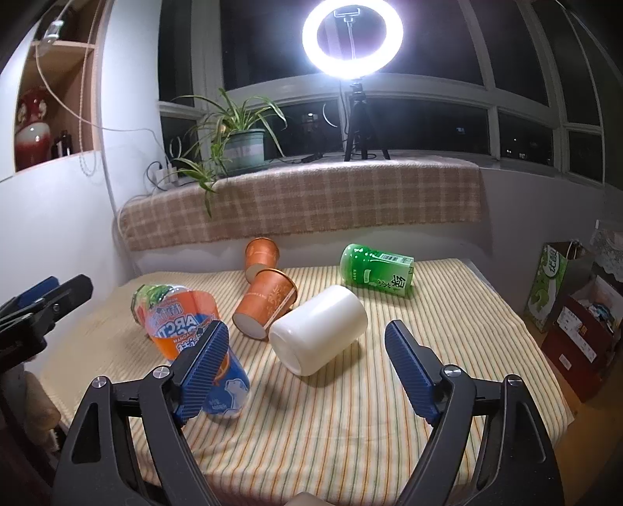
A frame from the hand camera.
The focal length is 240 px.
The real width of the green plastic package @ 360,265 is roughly 6.1 cm.
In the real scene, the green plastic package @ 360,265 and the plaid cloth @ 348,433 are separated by 25.2 cm, point to point.
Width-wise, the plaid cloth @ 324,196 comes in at 13.8 cm.
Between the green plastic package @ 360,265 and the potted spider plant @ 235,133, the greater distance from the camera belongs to the potted spider plant.
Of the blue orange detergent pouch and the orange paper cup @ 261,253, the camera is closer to the blue orange detergent pouch.
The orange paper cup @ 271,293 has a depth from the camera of 31.7 cm.
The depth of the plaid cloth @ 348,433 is 17.6 cm.
